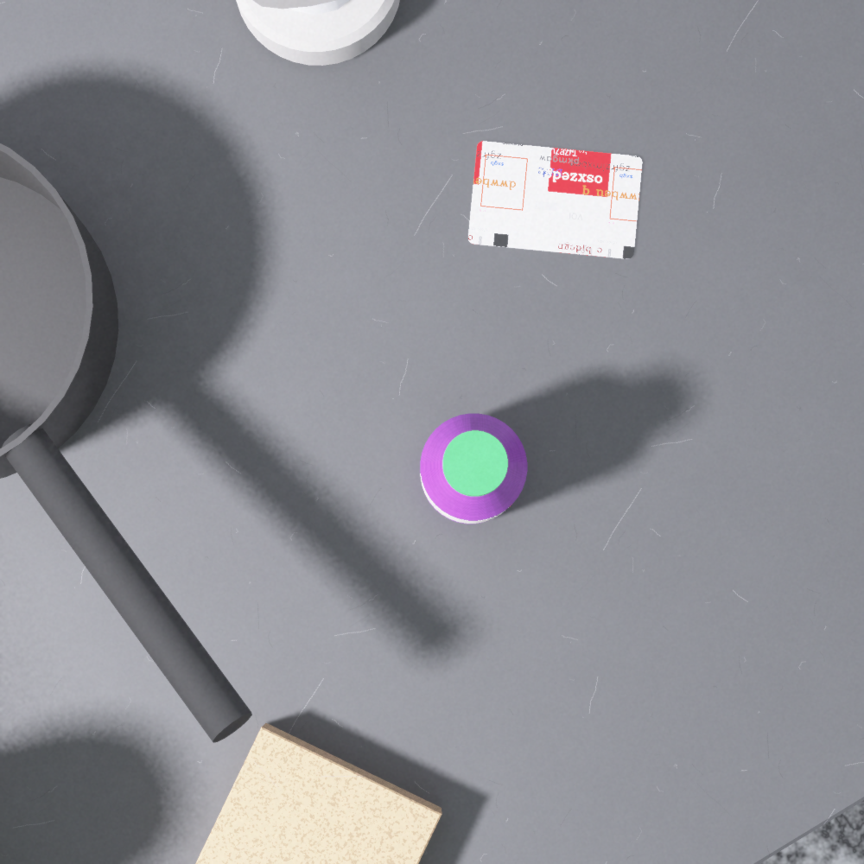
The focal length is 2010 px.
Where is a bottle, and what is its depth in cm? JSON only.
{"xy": [473, 468], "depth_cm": 92.9}
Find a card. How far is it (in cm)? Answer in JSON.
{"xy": [555, 200], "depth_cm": 104.1}
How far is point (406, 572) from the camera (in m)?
1.029
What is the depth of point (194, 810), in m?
1.020
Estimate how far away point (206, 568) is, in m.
1.029
